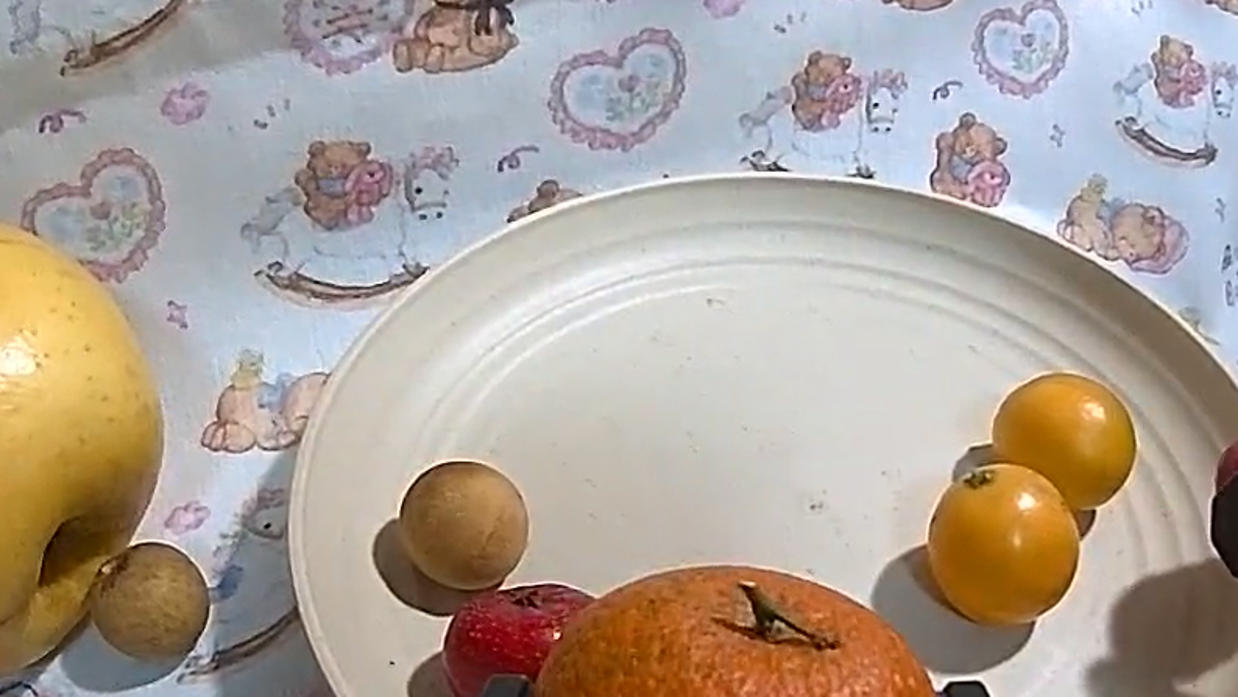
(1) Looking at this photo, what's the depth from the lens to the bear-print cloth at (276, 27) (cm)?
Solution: About 17.5 cm.
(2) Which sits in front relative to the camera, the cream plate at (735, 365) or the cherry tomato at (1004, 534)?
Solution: The cherry tomato.
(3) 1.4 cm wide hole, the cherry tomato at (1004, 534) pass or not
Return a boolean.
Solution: False
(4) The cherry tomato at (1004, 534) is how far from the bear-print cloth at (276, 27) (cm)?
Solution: About 17.9 cm.
